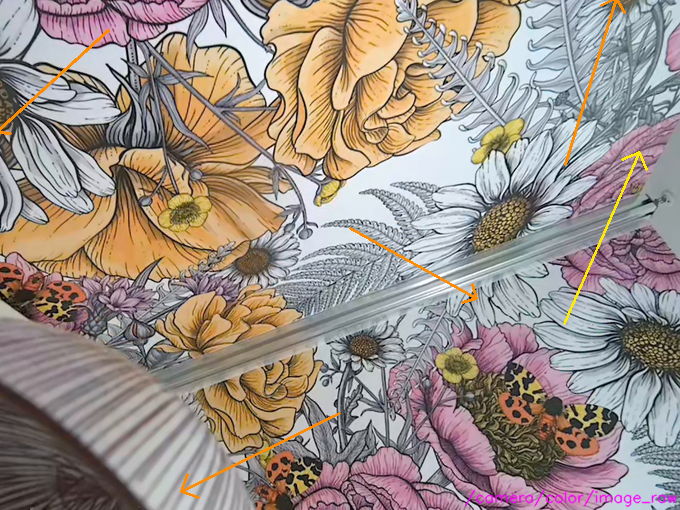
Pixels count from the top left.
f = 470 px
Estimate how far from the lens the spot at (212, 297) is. Approx. 0.697 m
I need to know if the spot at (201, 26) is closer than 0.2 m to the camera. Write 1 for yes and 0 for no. 0
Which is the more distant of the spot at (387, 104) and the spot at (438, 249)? The spot at (438, 249)
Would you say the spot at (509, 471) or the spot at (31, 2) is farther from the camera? The spot at (509, 471)
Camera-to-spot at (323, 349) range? Approx. 0.834 m
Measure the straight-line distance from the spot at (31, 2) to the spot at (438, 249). Approx. 0.634 m
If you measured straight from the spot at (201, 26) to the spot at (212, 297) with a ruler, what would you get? Approx. 0.384 m
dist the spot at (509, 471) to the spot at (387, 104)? Approx. 0.514 m
